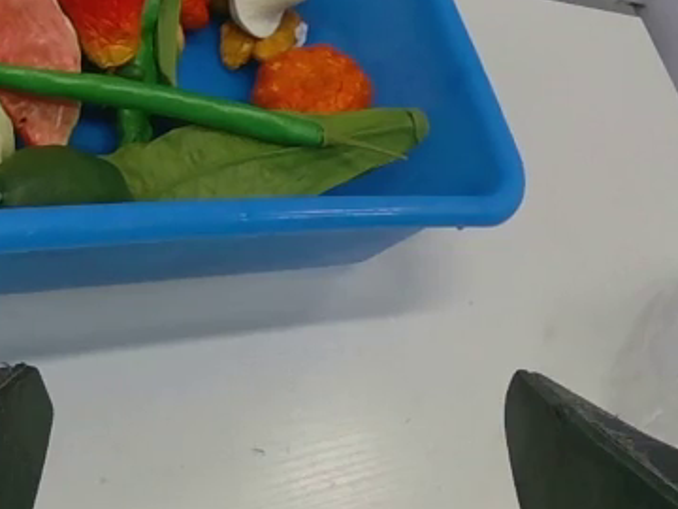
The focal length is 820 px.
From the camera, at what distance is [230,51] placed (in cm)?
56.4

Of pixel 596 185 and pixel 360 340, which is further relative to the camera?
pixel 596 185

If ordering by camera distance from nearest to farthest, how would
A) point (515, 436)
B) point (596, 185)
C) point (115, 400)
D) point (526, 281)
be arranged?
point (515, 436) < point (115, 400) < point (526, 281) < point (596, 185)

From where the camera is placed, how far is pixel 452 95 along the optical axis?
20.08 inches

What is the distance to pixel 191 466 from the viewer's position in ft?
1.419

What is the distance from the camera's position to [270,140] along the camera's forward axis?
456 millimetres

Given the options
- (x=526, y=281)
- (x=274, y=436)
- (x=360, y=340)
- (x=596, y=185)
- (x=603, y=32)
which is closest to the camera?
(x=274, y=436)

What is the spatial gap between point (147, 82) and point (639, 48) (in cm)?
62.2

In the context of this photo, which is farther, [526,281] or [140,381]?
[526,281]

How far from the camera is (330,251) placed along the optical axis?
49.5cm

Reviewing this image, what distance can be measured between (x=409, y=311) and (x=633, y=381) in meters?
0.212

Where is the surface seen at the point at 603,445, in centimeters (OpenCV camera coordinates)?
(3.3, 2.4, 10.2)

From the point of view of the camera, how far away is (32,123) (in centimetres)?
42.5

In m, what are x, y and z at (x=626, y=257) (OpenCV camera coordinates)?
(0.246, 0.003, 0.717)

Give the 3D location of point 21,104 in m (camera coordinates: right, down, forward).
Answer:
(-0.165, -0.078, 0.419)

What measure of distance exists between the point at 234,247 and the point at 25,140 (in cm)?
12.4

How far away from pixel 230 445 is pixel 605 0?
73.0cm

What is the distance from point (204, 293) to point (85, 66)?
0.476 ft

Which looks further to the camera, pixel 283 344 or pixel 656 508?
pixel 283 344

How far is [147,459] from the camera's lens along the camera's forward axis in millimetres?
422

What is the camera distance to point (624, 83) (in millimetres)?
849

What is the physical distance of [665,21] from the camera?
3.130 ft

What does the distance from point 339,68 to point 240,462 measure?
0.255 metres
